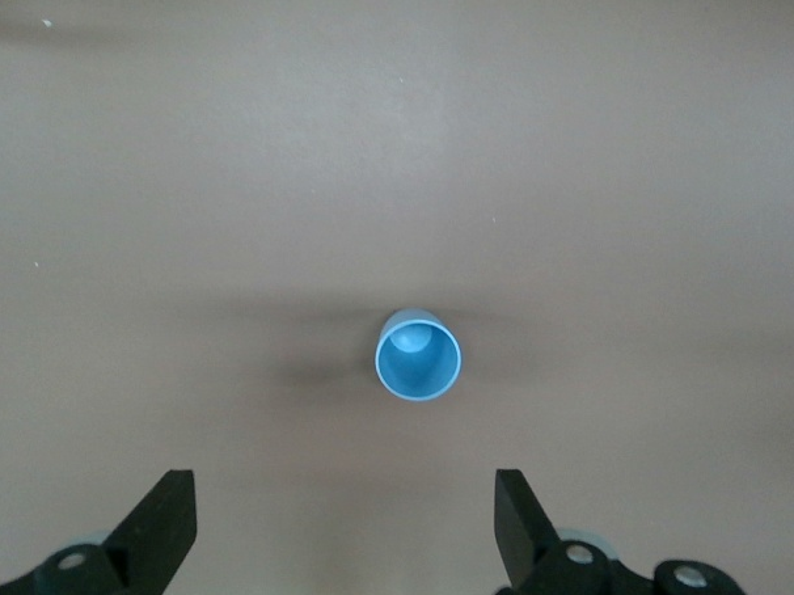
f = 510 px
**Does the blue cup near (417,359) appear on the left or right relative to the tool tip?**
right

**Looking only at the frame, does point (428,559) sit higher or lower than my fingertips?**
lower

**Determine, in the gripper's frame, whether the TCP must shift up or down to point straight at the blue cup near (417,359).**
down

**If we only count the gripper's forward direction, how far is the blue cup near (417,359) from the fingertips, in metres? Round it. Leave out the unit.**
0.38

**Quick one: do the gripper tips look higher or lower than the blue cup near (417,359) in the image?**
lower

